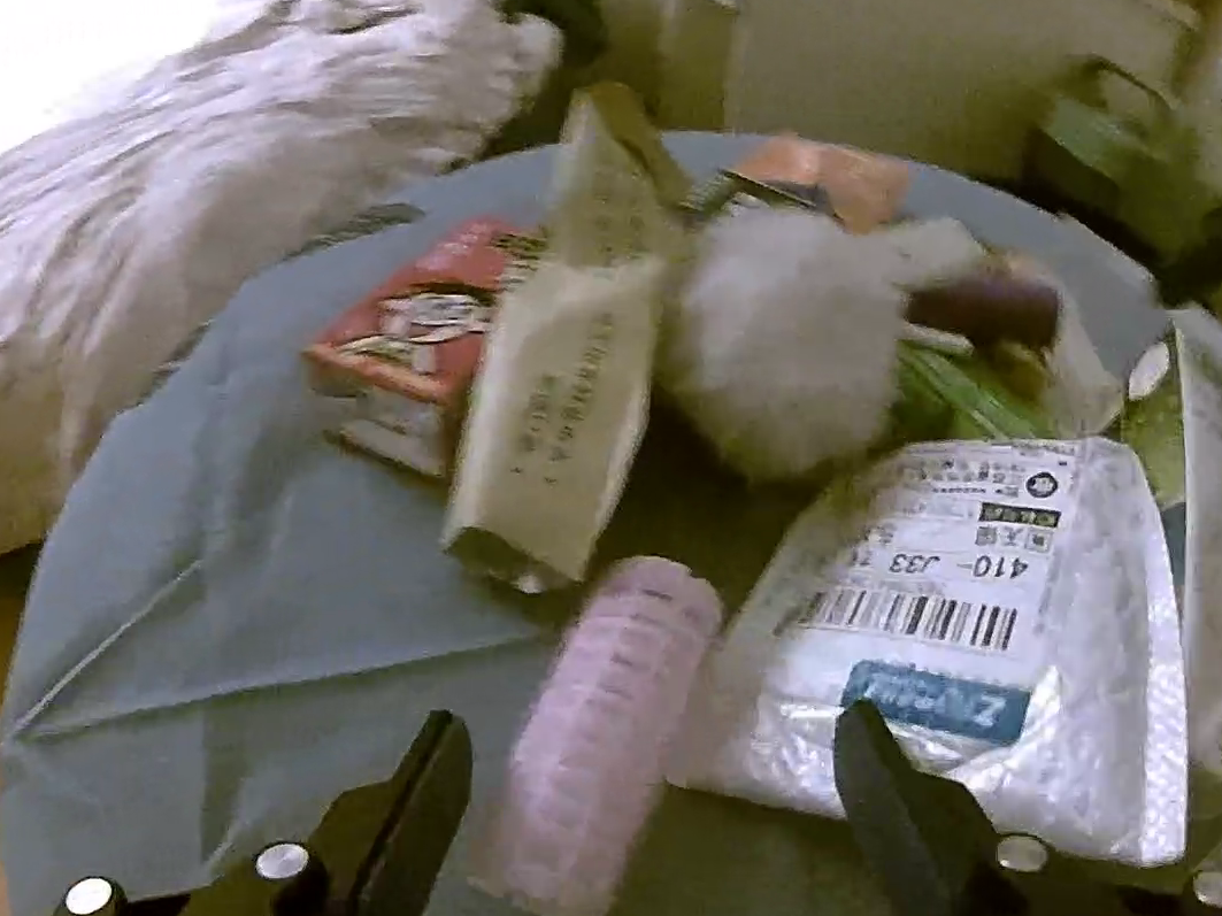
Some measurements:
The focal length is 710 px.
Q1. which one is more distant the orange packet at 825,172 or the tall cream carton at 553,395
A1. orange packet

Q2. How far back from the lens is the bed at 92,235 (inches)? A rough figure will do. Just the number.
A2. 16

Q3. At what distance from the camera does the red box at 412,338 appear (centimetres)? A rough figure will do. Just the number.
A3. 17

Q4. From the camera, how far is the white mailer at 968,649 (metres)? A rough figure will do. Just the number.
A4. 0.11

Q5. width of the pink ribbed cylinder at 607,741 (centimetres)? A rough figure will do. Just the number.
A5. 3

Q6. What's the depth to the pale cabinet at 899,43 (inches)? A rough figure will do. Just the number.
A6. 24

